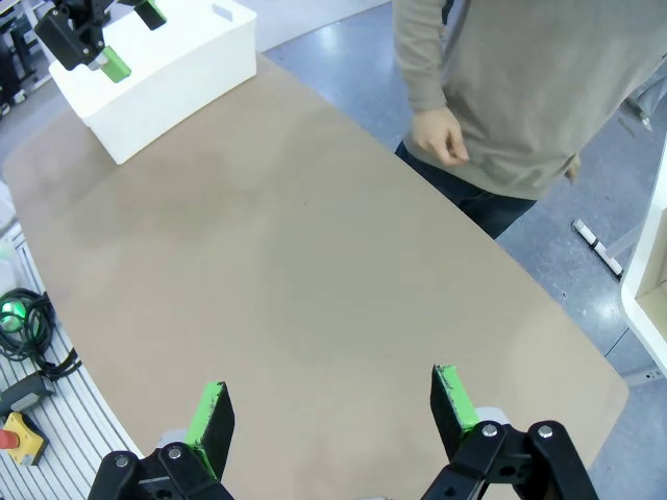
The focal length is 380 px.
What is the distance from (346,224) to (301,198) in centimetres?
8.2

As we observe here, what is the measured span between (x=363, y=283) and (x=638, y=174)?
2.40 metres

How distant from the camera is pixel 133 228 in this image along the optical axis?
550 mm

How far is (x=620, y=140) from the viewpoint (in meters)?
1.96

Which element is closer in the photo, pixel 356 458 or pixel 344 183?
pixel 356 458

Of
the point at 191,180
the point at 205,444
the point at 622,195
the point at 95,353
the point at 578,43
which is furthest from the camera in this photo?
the point at 622,195

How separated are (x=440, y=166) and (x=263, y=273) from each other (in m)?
0.43

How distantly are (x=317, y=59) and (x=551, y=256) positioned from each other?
5.777 ft

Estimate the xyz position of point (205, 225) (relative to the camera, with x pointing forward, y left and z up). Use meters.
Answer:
(0.557, 0.192, 0.055)

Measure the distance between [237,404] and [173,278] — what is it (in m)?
0.20

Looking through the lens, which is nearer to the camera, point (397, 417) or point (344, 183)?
point (397, 417)

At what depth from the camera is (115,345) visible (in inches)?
18.82

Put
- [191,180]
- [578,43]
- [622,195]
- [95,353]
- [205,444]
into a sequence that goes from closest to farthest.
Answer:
[205,444], [578,43], [95,353], [191,180], [622,195]

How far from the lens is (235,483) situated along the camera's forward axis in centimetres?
41.8

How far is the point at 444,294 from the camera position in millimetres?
530

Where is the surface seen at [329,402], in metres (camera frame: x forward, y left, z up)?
(0.466, 0.003, -0.182)

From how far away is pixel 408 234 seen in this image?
0.56m

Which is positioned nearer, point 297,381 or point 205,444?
point 205,444

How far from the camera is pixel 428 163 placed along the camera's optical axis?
75.6 centimetres

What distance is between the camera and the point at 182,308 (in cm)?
50.4

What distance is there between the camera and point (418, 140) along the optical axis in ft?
2.04

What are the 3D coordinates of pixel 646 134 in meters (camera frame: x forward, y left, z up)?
(2.011, -2.348, 0.944)

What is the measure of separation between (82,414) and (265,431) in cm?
38.9
